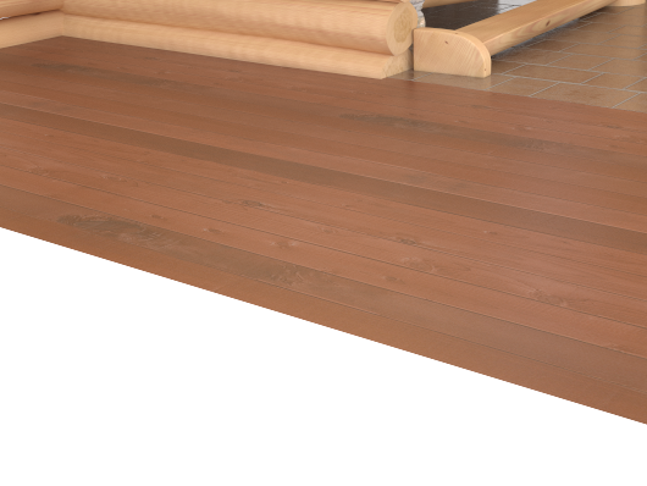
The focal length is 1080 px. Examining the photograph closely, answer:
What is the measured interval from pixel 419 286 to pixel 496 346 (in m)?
0.51

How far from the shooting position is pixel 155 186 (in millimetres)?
4897

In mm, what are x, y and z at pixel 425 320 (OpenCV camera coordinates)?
(329, 249, 3509)

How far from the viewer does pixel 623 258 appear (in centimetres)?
392

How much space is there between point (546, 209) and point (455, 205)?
374mm

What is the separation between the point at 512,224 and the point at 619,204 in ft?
1.69

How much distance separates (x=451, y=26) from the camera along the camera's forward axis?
331 inches

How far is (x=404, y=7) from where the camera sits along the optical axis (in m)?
6.76

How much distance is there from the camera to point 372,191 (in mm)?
4728

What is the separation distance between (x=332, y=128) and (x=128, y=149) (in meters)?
1.06

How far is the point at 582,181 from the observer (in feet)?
15.6

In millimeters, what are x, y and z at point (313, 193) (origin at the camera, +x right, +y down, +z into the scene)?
(-45, -217, 4725)

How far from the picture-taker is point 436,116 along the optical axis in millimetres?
5865

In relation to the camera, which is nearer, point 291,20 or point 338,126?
point 338,126

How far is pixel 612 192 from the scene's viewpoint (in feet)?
15.1

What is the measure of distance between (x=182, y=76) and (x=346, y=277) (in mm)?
3515

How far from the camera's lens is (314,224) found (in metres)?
4.37

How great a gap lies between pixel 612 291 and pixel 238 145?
7.79 ft

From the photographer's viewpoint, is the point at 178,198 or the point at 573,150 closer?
the point at 178,198

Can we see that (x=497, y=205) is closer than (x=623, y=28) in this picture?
Yes

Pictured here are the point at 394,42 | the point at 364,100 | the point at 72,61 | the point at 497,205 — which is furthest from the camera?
the point at 72,61

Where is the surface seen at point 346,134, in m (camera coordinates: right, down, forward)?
(0.12, -0.56, 5.58)

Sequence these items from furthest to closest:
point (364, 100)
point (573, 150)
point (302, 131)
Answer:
point (364, 100) → point (302, 131) → point (573, 150)
